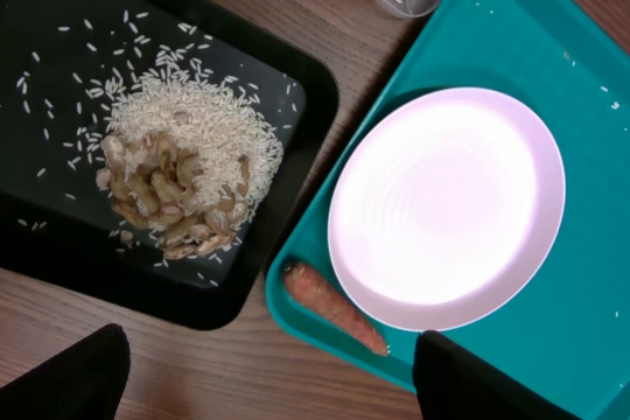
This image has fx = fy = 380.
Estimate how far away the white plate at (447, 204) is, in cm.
27.7
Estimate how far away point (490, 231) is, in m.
0.296
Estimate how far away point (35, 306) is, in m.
0.272
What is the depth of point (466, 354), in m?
0.077
